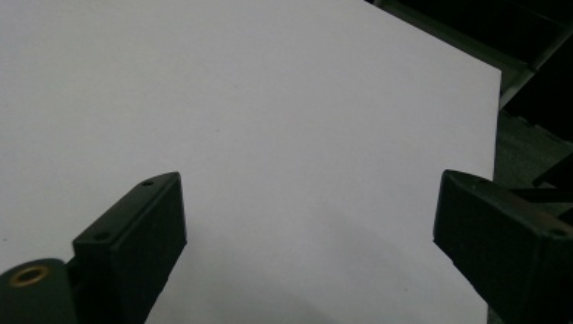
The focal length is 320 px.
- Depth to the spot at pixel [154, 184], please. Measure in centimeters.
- 8.6 cm
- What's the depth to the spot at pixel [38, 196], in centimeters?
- 12.4 cm
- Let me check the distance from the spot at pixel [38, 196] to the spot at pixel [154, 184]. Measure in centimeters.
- 7.3 cm
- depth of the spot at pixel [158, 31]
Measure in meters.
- 0.227 m
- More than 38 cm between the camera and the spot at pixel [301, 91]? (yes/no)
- no
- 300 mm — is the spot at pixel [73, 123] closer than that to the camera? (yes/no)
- yes
